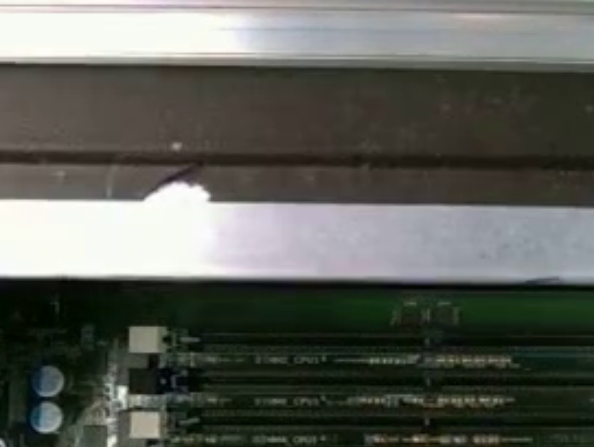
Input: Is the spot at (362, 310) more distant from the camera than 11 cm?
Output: Yes
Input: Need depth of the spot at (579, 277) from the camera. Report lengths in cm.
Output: Depth: 7.5 cm.
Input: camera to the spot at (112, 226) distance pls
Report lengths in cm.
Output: I'd estimate 7.7 cm.
